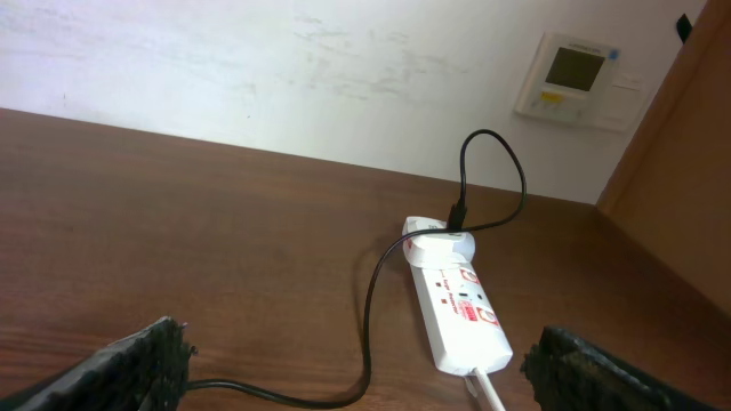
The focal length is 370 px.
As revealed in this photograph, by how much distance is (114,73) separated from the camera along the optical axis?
0.54m

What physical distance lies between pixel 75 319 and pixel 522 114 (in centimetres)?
64.2

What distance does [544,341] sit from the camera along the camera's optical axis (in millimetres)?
92

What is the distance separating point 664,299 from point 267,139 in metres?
0.60

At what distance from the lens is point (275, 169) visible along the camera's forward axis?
1.837 feet

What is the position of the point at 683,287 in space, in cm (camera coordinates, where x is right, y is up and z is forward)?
(44.9, -11.6, 51.2)

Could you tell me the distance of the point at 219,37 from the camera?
52.4 centimetres

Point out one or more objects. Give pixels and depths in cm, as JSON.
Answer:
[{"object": "socket", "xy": [459, 311], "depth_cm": 33.0}]

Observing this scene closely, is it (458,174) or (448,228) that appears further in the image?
(458,174)

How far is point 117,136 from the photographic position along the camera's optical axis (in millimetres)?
543

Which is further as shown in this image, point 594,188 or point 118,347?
point 594,188

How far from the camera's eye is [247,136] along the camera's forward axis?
598mm

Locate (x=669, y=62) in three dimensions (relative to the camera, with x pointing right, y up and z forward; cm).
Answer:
(50.5, 23.3, 60.2)

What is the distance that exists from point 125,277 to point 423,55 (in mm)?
483

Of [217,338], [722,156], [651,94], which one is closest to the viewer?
[217,338]

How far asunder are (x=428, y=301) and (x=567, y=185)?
50.0 centimetres

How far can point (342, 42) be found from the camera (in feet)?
1.78

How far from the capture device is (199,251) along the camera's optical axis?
0.37 metres
